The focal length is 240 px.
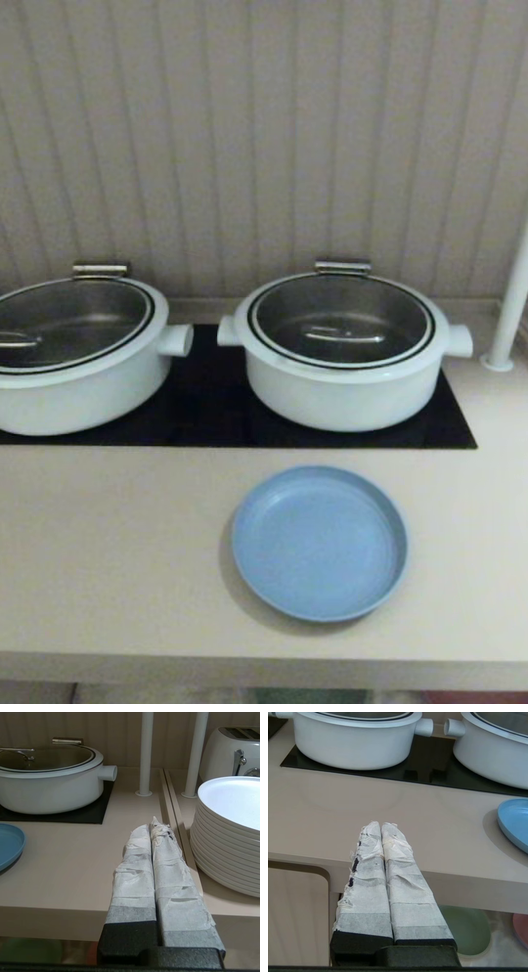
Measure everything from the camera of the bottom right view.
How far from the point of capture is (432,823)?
0.431 m

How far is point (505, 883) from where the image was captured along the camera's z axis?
0.365 m

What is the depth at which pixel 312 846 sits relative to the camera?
326 mm

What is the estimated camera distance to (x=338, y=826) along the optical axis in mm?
372

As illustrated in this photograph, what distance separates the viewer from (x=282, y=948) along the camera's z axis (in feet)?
1.693

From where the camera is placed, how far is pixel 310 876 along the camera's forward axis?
1.091 ft

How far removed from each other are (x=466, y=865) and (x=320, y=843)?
0.222m

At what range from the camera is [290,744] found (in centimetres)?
56.0

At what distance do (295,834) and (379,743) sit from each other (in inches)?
10.78

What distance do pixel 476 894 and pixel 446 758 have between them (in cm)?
41.3

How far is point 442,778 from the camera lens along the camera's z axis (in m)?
0.567

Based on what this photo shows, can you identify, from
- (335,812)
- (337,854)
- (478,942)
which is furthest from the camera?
(478,942)

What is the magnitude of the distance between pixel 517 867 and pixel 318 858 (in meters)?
0.303

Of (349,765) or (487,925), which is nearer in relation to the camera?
(349,765)

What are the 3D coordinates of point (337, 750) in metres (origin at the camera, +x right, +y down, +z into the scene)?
(-0.130, -0.197, 0.481)

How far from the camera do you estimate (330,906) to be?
0.394 m

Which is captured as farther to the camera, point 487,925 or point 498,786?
point 487,925

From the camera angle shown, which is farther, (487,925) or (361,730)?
(487,925)

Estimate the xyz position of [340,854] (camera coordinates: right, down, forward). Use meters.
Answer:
(-0.084, 0.018, 0.327)

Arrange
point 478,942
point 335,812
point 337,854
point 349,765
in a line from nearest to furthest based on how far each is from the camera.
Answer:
point 337,854, point 335,812, point 349,765, point 478,942

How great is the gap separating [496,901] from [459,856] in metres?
0.094

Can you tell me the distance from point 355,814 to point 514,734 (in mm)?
384

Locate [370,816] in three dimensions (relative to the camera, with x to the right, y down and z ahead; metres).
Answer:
(-0.050, -0.046, 0.411)
